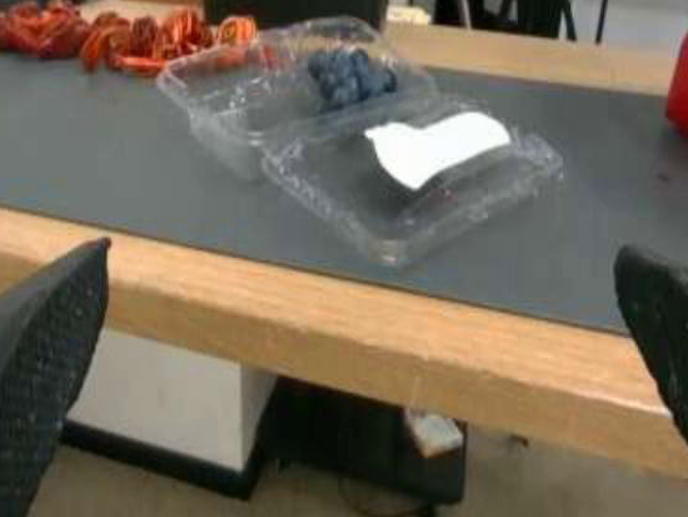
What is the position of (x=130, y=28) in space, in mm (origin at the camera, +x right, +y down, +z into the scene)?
(-210, -169, 580)

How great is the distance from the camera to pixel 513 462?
1444 mm

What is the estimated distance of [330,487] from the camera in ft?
4.369

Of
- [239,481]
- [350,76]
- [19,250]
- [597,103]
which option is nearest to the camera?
[19,250]

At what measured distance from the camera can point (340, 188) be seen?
0.363 meters

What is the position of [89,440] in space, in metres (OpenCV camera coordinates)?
(-0.575, 0.308, 1.349)

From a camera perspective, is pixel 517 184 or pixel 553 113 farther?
pixel 553 113

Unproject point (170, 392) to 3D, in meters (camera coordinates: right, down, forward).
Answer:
(-0.361, 0.209, 1.251)

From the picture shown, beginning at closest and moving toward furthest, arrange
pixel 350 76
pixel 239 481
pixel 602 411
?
1. pixel 602 411
2. pixel 350 76
3. pixel 239 481

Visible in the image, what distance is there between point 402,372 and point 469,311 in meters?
0.047

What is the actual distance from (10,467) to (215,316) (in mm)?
180

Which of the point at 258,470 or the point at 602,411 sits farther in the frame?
the point at 258,470

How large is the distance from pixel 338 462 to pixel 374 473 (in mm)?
78

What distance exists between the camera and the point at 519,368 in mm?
242

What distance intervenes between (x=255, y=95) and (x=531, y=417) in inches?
11.36

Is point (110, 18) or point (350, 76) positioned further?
point (110, 18)

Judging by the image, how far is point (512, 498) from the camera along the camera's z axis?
4.452 ft

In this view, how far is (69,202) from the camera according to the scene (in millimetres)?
336

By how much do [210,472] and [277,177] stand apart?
1034 millimetres

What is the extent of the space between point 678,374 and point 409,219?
233 millimetres

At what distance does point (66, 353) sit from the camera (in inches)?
3.96

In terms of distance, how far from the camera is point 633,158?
0.461m

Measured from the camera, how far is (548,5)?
194.0cm
